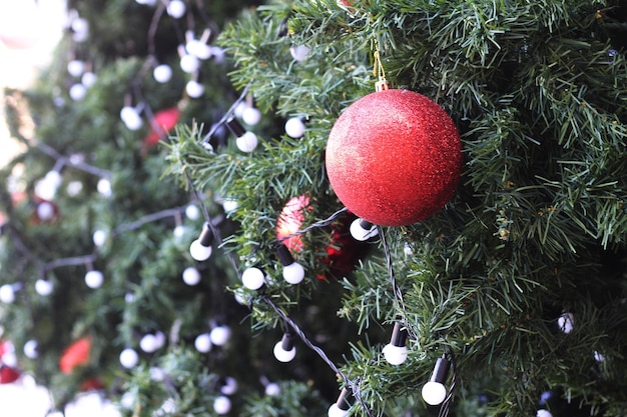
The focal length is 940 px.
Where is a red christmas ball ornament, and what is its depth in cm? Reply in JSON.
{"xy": [394, 157], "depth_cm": 60.6}
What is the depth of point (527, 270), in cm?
65.9
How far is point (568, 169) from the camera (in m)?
0.63
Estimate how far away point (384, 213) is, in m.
0.62
